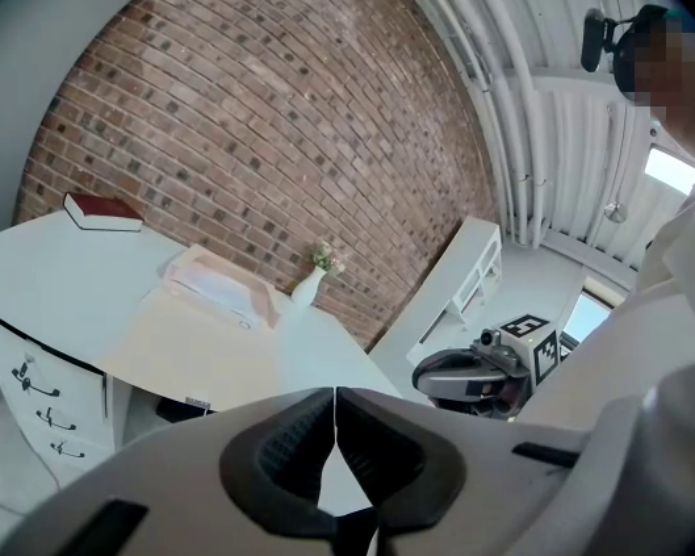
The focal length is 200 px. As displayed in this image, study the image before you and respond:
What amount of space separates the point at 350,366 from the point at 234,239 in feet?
2.279

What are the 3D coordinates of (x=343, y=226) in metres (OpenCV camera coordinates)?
(-0.019, -0.269, 1.030)

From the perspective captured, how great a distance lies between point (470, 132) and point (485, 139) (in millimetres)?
295

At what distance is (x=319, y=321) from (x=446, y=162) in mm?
1363

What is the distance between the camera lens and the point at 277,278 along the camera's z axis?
94.1 cm

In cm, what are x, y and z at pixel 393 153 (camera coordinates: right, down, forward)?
(25.8, -68.8, 100.2)

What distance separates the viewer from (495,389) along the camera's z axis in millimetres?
190

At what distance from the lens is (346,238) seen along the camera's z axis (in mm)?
1071

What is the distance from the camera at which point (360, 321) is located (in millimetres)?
1439

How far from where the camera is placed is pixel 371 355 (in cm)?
154.7

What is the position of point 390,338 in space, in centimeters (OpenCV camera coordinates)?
(34.7, 47.5, 151.8)

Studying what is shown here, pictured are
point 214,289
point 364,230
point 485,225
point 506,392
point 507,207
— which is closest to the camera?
point 506,392

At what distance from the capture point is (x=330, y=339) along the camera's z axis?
813mm

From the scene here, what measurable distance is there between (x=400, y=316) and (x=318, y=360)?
109.5 cm

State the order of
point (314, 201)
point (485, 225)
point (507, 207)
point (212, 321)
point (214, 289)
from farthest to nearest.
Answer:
1. point (507, 207)
2. point (485, 225)
3. point (314, 201)
4. point (214, 289)
5. point (212, 321)

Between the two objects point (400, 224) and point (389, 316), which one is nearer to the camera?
point (400, 224)

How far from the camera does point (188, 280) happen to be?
18.52 inches

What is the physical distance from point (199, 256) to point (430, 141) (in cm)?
139.4

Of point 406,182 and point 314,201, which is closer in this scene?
point 314,201

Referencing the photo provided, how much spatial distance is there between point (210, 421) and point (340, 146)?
102.9 centimetres

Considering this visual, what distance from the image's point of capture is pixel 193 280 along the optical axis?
48.9 centimetres

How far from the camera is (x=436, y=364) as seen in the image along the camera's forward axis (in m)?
0.234
